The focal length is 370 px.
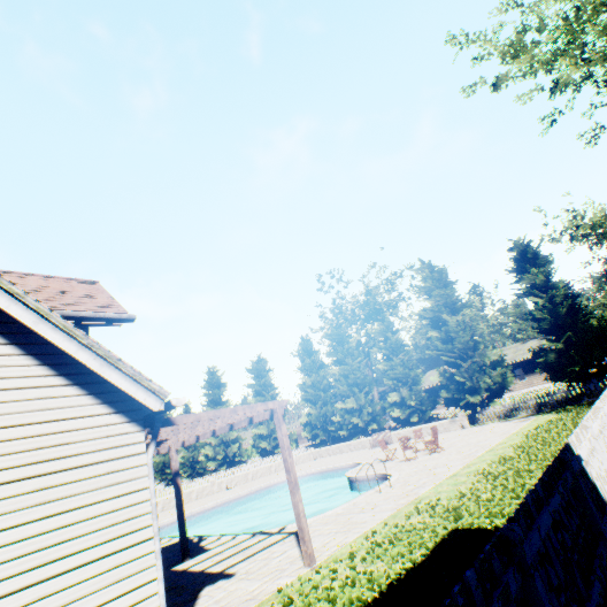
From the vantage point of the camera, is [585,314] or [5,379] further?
[585,314]

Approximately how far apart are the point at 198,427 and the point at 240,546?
4.20 meters

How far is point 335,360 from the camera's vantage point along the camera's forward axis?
36421 millimetres

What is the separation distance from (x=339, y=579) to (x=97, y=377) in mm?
5080

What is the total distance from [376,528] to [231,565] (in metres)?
3.49

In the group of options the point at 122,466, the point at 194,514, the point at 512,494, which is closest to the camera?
the point at 122,466

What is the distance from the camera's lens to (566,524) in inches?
161

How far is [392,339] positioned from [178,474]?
25043 mm

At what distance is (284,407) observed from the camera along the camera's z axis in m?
8.18

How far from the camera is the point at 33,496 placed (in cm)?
469

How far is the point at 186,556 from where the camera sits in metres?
10.2

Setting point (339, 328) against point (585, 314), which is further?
point (339, 328)

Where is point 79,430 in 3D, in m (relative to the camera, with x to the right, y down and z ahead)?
(-3.22, 1.82, 5.31)

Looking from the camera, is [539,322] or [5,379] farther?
[539,322]

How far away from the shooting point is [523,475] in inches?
391

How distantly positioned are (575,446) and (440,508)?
4.31 m

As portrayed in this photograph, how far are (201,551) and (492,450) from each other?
11.5 meters

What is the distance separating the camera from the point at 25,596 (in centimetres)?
431

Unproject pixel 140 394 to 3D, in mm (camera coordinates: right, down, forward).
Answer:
(-2524, 1409, 5713)

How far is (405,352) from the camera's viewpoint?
32968mm

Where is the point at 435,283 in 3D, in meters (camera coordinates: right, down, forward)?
(11.02, -1.72, 31.03)

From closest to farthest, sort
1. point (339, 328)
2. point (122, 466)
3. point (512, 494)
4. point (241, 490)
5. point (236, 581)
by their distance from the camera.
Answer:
point (122, 466) → point (236, 581) → point (512, 494) → point (241, 490) → point (339, 328)

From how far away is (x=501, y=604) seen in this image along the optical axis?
2.49m
